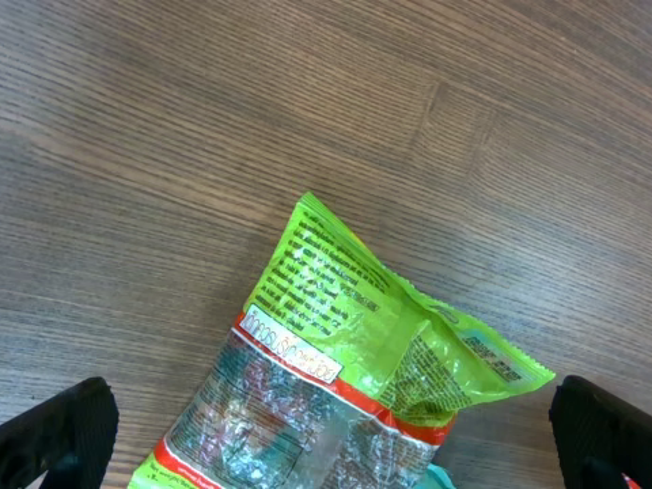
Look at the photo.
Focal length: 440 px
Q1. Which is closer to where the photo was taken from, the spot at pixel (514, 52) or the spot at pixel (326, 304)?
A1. the spot at pixel (326, 304)

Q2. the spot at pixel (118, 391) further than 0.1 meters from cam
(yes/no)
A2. yes

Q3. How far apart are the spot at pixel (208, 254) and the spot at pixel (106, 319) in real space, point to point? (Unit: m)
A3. 0.054 meters

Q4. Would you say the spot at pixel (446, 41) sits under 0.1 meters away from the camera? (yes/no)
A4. no

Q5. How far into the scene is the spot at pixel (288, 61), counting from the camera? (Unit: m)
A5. 0.199 meters

